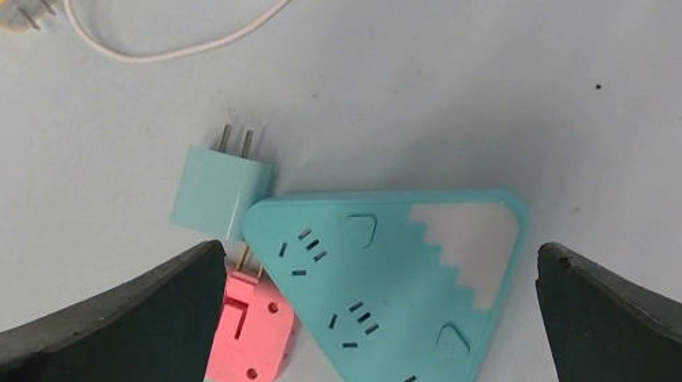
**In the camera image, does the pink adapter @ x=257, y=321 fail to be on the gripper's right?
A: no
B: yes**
B

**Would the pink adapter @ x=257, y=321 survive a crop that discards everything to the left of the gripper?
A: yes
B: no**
B

